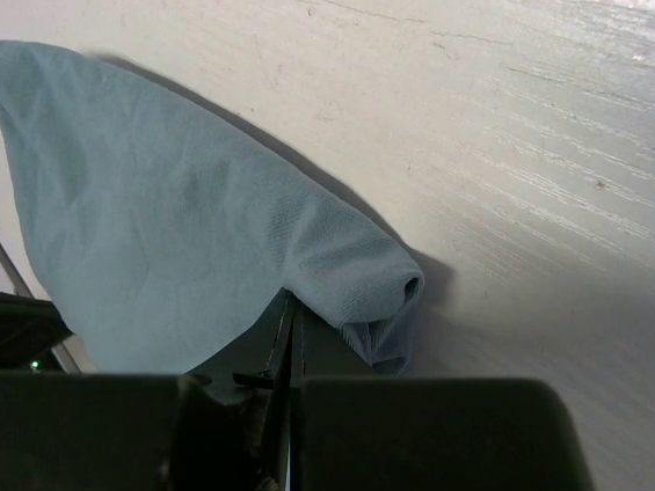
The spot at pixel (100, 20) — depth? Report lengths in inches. about 8.5 inches
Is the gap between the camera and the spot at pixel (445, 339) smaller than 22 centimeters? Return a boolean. true
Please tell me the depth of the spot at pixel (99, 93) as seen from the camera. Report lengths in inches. about 7.9 inches
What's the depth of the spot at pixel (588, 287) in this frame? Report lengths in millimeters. about 95 millimeters
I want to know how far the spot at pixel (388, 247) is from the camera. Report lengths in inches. about 4.9 inches
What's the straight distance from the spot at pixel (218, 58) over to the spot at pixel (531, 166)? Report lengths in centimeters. about 11.4 centimeters
